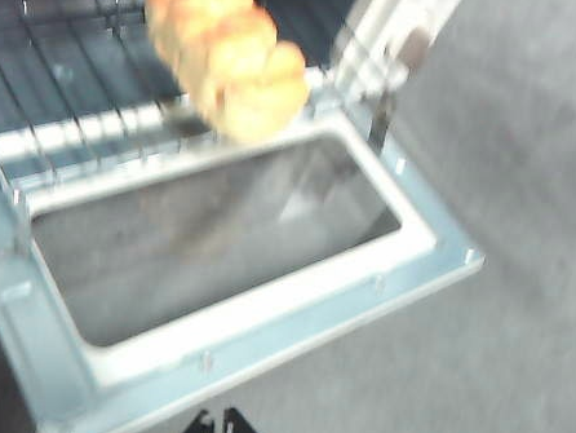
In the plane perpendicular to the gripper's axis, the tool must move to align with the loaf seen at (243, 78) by one centimetre to the right and seven centimetres up.
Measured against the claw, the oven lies left.
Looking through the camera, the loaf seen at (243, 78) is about thirty centimetres away.
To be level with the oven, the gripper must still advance twenty-three centimetres.
